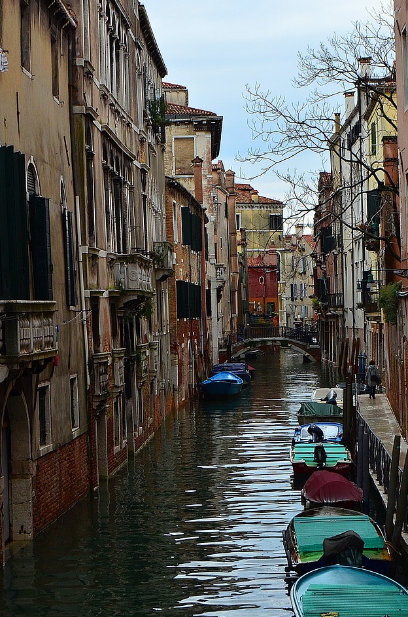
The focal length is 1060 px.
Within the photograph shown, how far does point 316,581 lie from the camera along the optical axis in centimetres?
1187

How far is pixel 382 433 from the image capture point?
78.0ft

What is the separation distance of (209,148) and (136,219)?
28.2 m

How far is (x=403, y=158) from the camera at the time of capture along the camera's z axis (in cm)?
2189

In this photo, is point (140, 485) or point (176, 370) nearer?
point (140, 485)

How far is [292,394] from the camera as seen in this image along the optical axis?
46.7 meters

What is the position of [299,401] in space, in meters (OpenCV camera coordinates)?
(3.88, 3.80, 43.18)

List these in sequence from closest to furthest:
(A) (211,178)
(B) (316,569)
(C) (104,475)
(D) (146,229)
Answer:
(B) (316,569), (C) (104,475), (D) (146,229), (A) (211,178)

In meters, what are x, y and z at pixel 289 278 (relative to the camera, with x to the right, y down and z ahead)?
(2.01, -0.72, 24.97)

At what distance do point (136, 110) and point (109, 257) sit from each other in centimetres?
691

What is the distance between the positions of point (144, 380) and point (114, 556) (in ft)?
42.0

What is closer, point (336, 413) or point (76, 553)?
point (76, 553)

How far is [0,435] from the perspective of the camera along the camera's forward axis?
1435 cm

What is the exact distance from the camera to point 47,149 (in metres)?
17.6

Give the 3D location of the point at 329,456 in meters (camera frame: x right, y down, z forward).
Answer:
(2.79, 3.28, 23.48)

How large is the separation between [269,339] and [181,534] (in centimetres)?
5316

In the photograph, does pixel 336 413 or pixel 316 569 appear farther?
pixel 336 413

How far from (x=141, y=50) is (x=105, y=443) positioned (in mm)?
12601

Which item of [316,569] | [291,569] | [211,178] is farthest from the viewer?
[211,178]

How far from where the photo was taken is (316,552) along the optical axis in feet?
45.2

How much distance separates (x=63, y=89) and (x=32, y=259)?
176 inches

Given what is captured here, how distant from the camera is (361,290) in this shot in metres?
42.0

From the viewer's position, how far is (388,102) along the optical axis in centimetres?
3482
